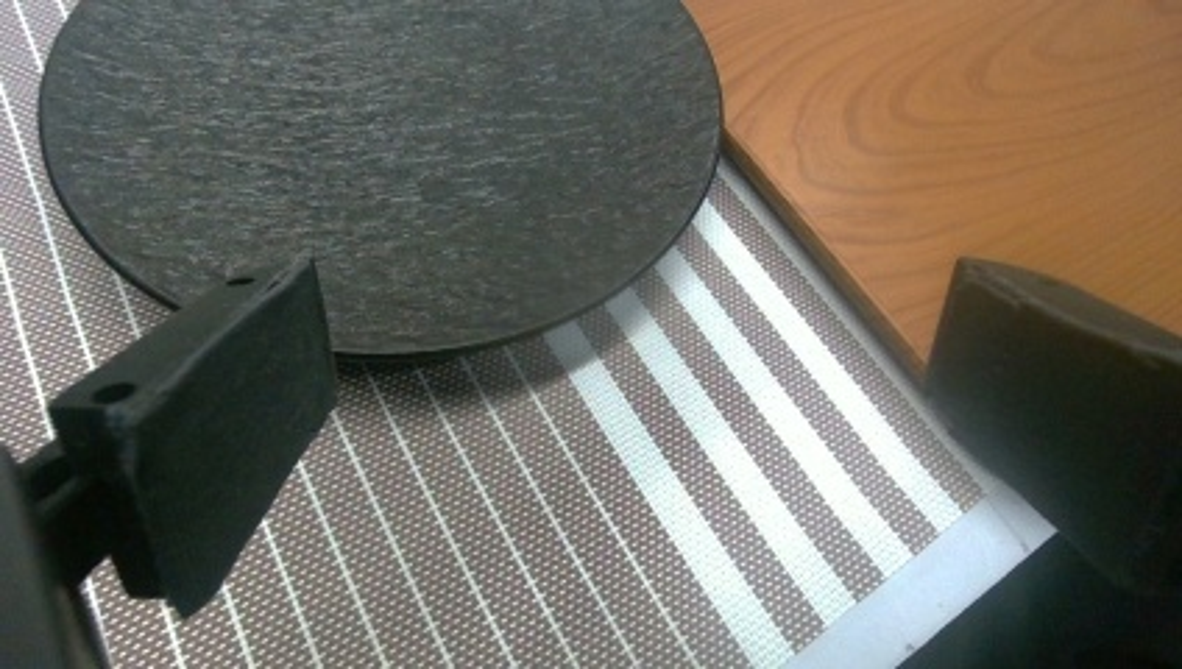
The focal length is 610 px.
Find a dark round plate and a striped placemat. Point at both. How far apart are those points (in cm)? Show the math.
Dark round plate: at (461, 146), depth ≈ 20.0 cm
Striped placemat: at (628, 491), depth ≈ 16.7 cm
Gap in the image plane ≈ 11.9 cm
Depth gap = 20.0 − 16.7 = 3.3 cm
Straight-line distance = √(gap in the image plane² + depth gap²) = √(11.9² + 3.3²) = 12.3 cm
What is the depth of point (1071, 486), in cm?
7.2
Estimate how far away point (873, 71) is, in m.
0.255
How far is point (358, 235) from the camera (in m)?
0.178
